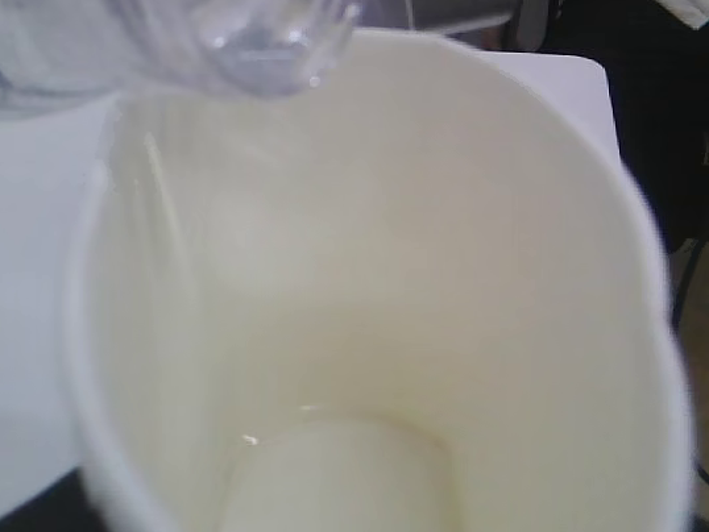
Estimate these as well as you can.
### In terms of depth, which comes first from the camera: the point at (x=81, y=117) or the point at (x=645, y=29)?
the point at (x=81, y=117)

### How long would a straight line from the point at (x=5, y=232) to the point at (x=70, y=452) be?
7.8 inches

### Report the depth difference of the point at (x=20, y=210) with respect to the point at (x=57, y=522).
15.0 inches

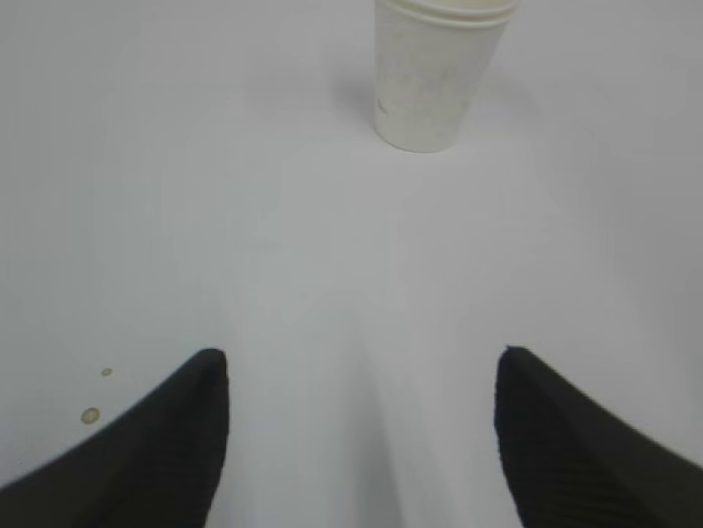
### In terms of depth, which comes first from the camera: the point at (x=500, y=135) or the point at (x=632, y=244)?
the point at (x=632, y=244)

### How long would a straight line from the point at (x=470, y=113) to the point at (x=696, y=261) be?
6.3 inches

